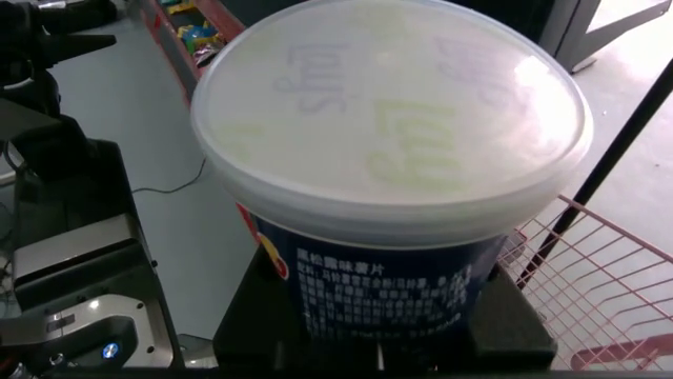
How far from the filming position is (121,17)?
2.594 meters

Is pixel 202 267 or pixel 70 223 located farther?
pixel 202 267

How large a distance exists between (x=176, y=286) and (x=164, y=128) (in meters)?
0.908

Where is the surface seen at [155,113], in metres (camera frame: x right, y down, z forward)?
(-0.986, -0.424, 1.887)

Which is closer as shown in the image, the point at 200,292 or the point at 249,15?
the point at 249,15

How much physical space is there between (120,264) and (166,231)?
1088 mm

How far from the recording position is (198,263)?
130.8 cm

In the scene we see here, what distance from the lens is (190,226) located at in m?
1.421

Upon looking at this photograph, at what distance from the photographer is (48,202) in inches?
18.51

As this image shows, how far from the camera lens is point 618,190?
1.451m

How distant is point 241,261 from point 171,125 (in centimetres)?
93.7

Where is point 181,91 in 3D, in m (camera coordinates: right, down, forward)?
(-0.880, -0.571, 1.974)

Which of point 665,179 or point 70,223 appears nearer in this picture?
point 70,223

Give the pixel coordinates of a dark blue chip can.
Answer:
(389, 158)

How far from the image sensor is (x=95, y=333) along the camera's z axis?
1.258 feet

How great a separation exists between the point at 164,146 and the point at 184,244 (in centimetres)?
59.2

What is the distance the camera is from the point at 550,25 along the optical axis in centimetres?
42.1

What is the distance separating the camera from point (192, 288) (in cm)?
124.5
